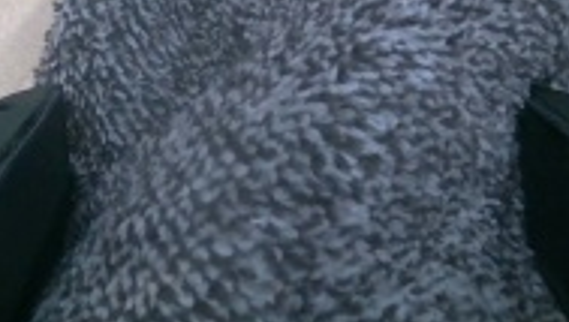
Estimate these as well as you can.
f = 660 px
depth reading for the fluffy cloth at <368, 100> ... 7.1 centimeters
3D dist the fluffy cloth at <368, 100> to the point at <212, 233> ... 2.2 centimeters
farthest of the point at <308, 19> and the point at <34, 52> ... the point at <34, 52>
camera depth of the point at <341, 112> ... 7.0 centimeters
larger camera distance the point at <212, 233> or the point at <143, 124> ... the point at <143, 124>
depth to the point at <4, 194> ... 7.0 centimeters
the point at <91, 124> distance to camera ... 9.3 centimeters
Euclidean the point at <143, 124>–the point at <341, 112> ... 3.5 centimeters
